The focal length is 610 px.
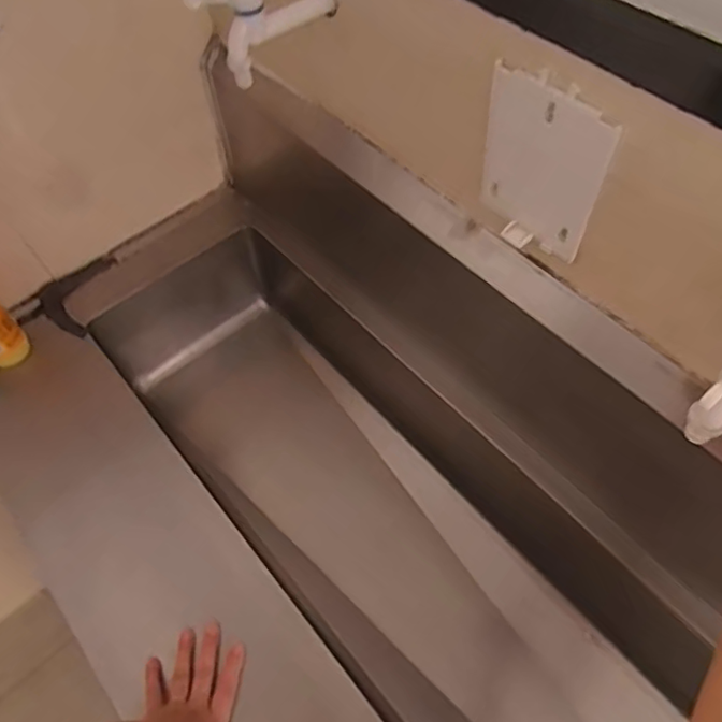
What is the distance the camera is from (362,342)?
3.426ft

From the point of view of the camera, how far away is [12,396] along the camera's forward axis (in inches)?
34.84

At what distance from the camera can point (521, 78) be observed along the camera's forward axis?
0.46m

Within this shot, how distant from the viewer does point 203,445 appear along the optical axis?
1.18 metres

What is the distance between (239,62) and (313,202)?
0.40 m

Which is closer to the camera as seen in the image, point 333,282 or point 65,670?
point 333,282

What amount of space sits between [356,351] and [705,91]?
61.2 cm

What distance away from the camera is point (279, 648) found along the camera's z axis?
685 millimetres

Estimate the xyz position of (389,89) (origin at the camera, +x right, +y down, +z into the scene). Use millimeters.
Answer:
(30, -284, 635)

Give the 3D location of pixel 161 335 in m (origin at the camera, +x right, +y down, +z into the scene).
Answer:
(-0.334, -0.042, 1.018)

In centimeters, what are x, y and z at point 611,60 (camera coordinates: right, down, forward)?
(28.1, -33.6, 68.1)

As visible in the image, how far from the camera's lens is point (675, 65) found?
676 mm

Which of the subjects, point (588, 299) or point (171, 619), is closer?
point (588, 299)

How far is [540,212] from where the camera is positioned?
0.54 meters

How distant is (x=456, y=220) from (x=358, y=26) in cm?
21.4

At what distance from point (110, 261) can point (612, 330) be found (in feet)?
2.45

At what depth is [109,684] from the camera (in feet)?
2.08

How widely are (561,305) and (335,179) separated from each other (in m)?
0.49

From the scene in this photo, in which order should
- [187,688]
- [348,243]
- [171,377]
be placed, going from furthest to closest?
[171,377] → [348,243] → [187,688]

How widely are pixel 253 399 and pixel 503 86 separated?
0.83 metres

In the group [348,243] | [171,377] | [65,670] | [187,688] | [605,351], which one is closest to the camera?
[605,351]

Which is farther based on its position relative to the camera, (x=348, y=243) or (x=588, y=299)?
(x=348, y=243)

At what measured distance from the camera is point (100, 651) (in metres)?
0.66
